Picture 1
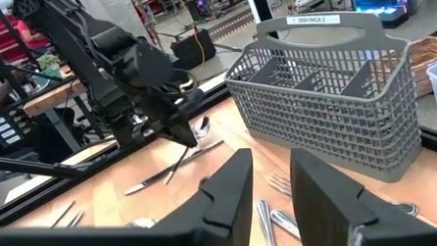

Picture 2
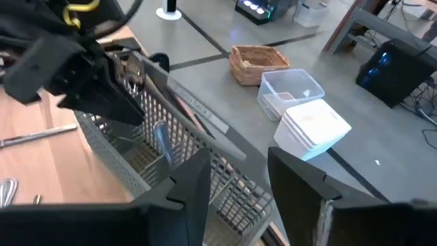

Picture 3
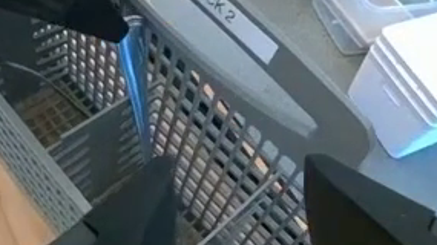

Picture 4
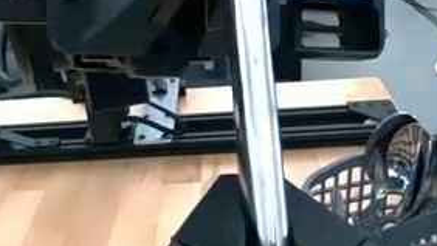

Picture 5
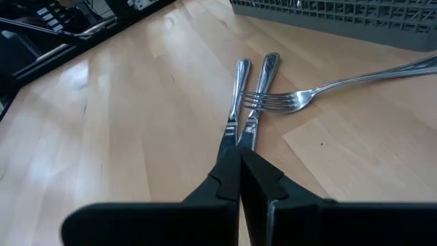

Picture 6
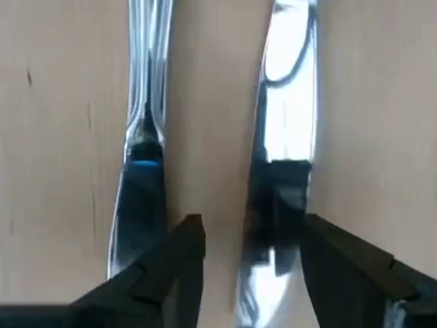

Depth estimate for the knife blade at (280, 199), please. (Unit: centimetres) 10.9
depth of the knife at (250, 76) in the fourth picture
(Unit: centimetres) 9.2
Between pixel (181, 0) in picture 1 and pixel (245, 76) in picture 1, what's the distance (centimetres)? 479.1
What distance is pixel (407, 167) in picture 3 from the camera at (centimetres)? 151.6
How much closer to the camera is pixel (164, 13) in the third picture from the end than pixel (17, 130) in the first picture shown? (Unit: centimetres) 182.9
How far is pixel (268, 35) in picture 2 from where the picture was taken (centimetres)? 274.5
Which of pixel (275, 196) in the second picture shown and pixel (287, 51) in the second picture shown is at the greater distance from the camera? pixel (287, 51) in the second picture shown
